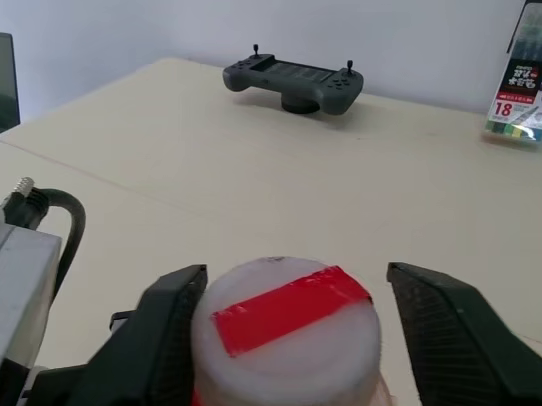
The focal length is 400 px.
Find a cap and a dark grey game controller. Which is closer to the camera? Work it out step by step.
Cap: pixel (284, 349), depth ≈ 7.5 cm
Dark grey game controller: pixel (293, 82), depth ≈ 55.0 cm
Comparison: 7.5 < 55.0
Closer: cap
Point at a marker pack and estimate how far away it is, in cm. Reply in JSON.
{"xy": [535, 76], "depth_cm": 46.1}
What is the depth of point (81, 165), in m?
0.512
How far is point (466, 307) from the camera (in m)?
0.071
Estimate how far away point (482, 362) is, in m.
0.062
